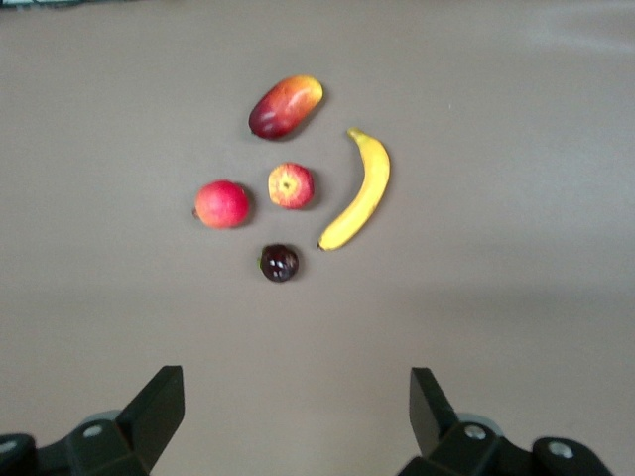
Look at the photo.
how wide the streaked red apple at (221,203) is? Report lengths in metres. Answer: 0.078m.
